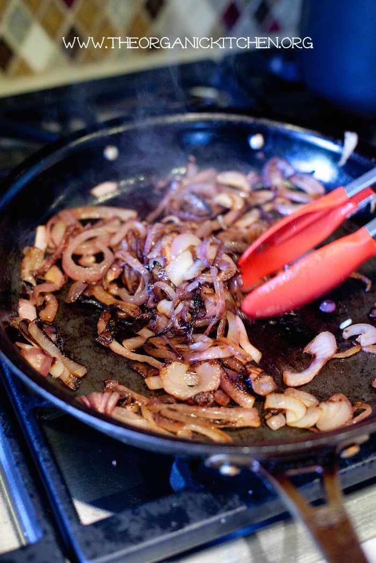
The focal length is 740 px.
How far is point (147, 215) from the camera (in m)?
0.67
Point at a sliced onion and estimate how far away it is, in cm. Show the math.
Pixel: (187, 384)
Opposite edges: (161, 380), (219, 377)
Size in the image = sqrt((219 - 161)^2 + (380 - 377)^2) = 58 px
Physical size: about 4.1 cm
Distance from the camera = focal length * physical size / size in the image = 740 * 4.1 / 58 = 52.3 cm
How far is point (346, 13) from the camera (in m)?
0.67
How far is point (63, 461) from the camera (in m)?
0.51
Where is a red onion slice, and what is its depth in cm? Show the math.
Pixel: (318, 360)
Opposite edges: (290, 386), (333, 335)
Size in the image = sqrt((333 - 290)^2 + (386 - 335)^2) = 67 px
Physical size: about 5.0 cm
Distance from the camera = focal length * physical size / size in the image = 740 * 5.0 / 67 = 55.2 cm
